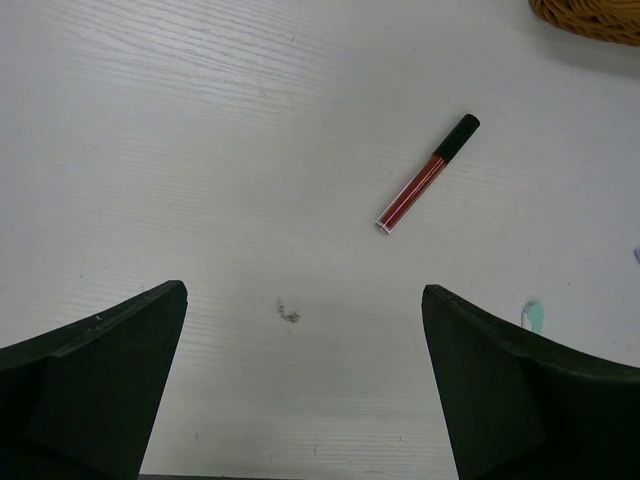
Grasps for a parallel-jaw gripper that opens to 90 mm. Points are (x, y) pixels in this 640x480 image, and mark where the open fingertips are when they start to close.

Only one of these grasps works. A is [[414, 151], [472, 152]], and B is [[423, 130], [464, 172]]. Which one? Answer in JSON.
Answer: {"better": "B", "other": "slips"}

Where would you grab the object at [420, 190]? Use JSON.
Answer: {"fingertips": [[415, 157], [442, 182]]}

